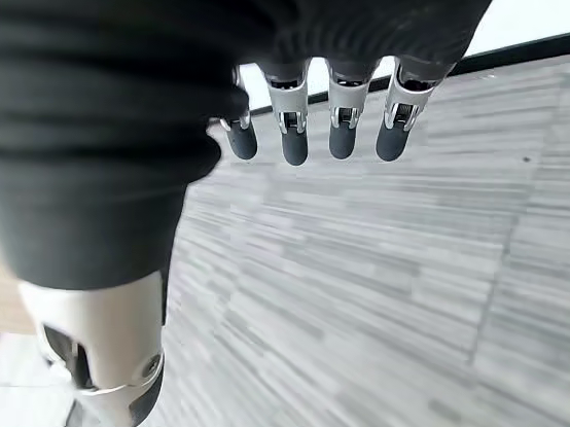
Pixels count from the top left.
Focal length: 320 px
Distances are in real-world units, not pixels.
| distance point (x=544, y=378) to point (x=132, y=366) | 26.6 inches |
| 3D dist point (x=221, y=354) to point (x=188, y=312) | 13.2 inches |
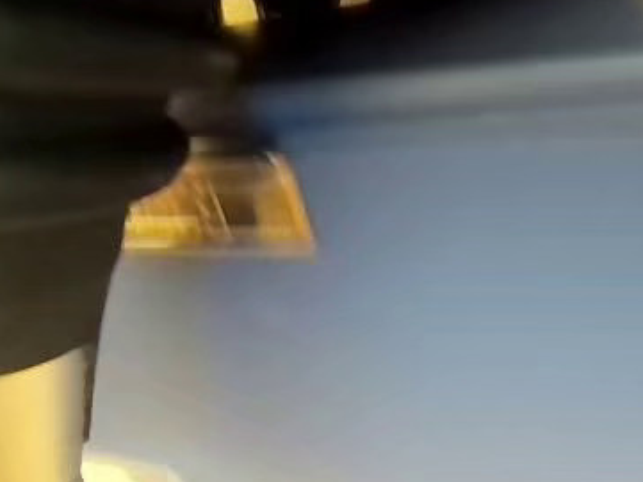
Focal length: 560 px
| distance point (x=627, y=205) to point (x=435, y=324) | 1.4 inches |
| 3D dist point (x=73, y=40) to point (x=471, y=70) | 1.7 inches |
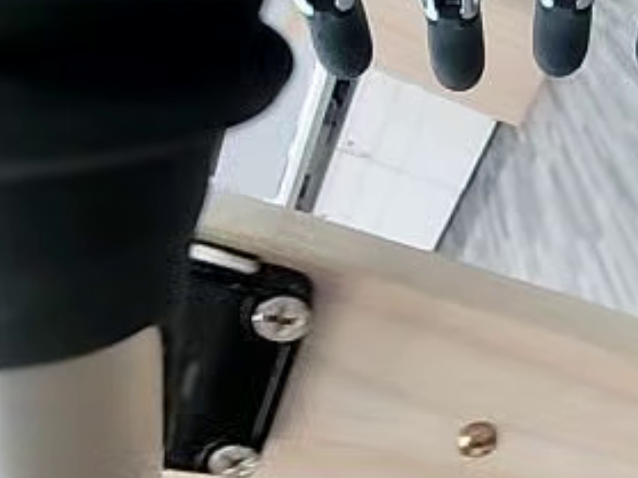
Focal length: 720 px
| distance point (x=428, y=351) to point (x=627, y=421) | 2.1 inches |
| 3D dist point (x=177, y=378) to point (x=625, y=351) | 3.6 inches |
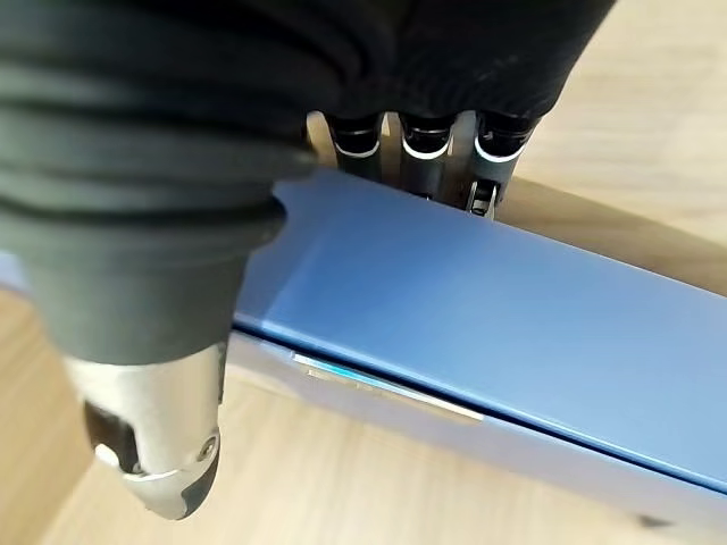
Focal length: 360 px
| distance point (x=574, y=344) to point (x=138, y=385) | 3.8 inches |
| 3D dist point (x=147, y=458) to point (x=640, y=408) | 4.3 inches |
